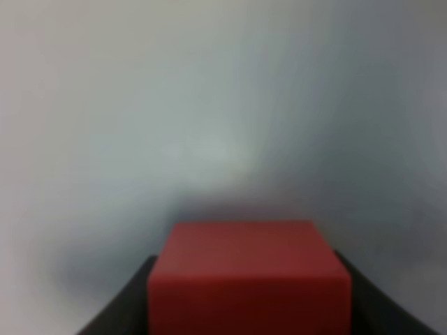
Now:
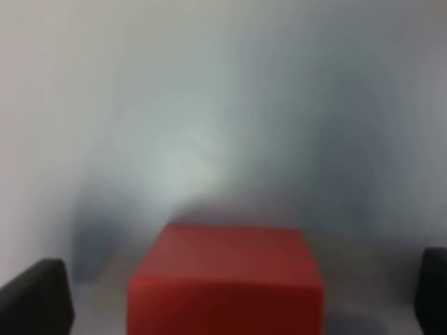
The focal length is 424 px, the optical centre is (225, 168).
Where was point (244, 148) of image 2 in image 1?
[249, 157]
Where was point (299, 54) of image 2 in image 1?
[292, 56]
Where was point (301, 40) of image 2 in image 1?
[292, 42]
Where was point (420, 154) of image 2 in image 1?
[431, 140]
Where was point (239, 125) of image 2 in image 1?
[241, 135]
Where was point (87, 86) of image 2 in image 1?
[90, 117]
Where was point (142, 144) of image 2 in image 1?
[150, 166]
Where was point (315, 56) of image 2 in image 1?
[308, 55]
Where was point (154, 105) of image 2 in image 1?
[155, 127]
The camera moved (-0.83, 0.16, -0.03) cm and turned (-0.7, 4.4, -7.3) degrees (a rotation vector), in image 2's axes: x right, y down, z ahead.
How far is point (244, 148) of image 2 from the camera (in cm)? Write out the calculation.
Match in image 1: (249, 157)
Lens distortion: small
Corrected for the turn = (249, 157) rotated by (0.7, -4.4, 7.3) degrees = (218, 153)
Parallax in x = 218 - 244 = -26 px
Pixels from centre = 218 - 225 = -7 px
Depth = (focal length * move right - pixels from centre * move ahead) / parallax = (424 * (-0.83) - (-7) * (-0.03)) / (-26) = (-351.92 - 0.21) / (-26) = -352.13 / (-26) = 13.5 cm
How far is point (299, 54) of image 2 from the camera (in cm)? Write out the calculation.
Match in image 1: (292, 56)
Lens distortion: small
Corrected for the turn = (292, 56) rotated by (0.7, -4.4, 7.3) degrees = (273, 59)
Parallax in x = 273 - 299 = -26 px
Pixels from centre = 273 - 225 = 48 px
Depth = (focal length * move right - pixels from centre * move ahead) / parallax = (424 * (-0.83) - 48 * (-0.03)) / (-26) = (-351.92 - (-1.44)) / (-26) = -350.48 / (-26) = 13.5 cm
